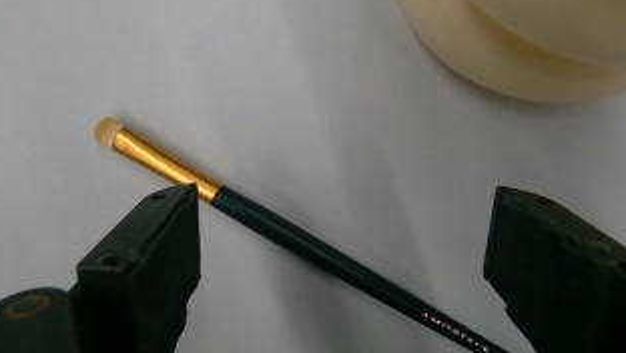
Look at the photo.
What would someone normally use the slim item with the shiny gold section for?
Applying makeup
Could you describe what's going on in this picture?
A makeup brush with a dark handle, a gold-coloured metal section and a pale tip lies diagonally on a whitish surface. Two dark gripper jaws reach in from the lower left and right, on either side of it. Part of a rounded, cream-coloured object shows in the upper right corner.
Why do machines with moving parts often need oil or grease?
Oil or grease reduces friction and wear between the parts that rub together.
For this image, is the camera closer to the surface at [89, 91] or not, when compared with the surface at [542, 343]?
No.
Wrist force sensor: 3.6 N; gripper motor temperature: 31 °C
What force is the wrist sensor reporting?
The wrist force sensor reads 3.6 N.
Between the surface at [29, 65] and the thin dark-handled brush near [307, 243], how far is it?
Approximately 11 cm.
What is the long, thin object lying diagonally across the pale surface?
A makeup brush
